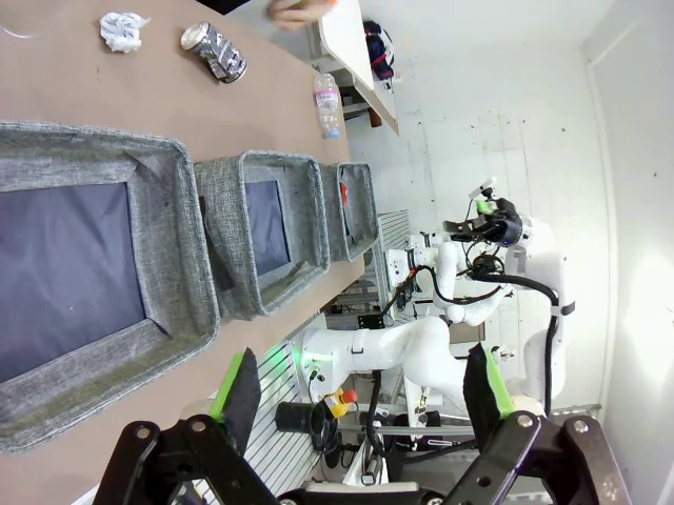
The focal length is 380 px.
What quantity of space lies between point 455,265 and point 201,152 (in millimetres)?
1667

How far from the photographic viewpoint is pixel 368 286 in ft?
7.280

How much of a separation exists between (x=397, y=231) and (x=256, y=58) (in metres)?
1.909

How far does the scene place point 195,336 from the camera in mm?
401

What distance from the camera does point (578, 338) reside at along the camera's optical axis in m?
3.371

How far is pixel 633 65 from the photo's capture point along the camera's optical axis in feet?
6.728

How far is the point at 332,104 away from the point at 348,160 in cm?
22.4

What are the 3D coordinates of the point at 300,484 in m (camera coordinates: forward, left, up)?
(0.946, 0.115, -0.639)

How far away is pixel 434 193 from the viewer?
3.580m

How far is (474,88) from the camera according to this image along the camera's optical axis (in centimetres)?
323.5

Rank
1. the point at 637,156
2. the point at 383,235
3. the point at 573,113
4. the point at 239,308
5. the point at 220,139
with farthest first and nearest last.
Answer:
the point at 573,113 → the point at 637,156 → the point at 383,235 → the point at 220,139 → the point at 239,308

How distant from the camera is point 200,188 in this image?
0.458 meters

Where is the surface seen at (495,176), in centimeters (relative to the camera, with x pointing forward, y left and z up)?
(336.5, -145.7, 77.5)

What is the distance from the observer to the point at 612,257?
3.083m

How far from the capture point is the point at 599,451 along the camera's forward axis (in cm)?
7.5

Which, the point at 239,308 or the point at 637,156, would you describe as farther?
the point at 637,156

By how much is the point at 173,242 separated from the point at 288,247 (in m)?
0.326

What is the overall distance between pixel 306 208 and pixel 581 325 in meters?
3.716

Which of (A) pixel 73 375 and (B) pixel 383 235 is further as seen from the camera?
(B) pixel 383 235

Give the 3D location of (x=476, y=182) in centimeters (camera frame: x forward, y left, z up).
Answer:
(343.7, -128.5, 71.9)

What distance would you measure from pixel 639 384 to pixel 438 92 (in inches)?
132.21

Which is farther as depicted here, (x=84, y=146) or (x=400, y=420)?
(x=400, y=420)

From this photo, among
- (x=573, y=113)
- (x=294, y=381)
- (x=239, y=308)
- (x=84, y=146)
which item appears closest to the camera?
(x=84, y=146)
